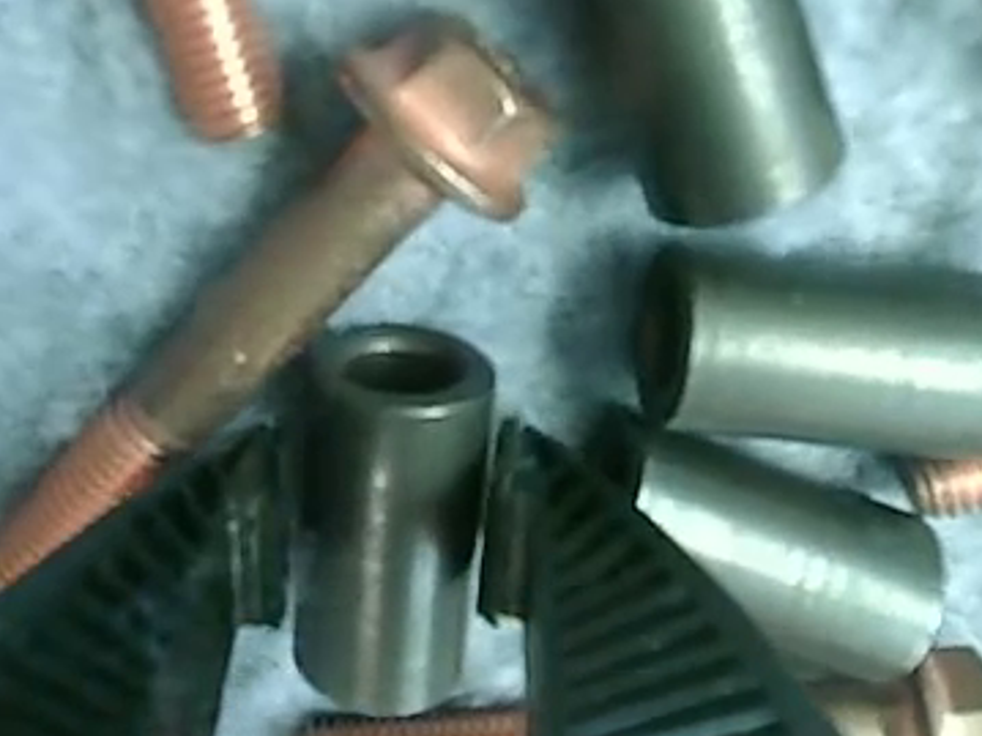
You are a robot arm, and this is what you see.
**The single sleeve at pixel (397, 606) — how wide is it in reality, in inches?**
0.7 inches.

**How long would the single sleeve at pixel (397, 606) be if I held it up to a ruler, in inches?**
1.5 inches.

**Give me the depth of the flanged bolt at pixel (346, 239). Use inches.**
4.2 inches.

